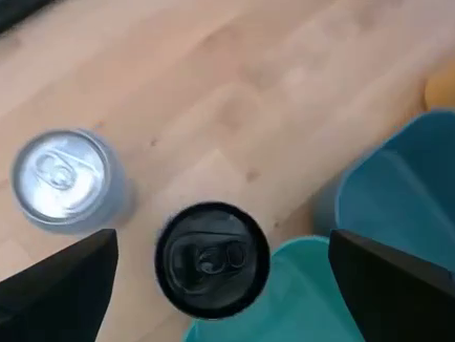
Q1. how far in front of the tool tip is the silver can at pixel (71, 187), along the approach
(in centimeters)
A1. Approx. 8.2 cm.

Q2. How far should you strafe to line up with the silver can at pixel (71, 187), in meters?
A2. Left by 0.082 m.

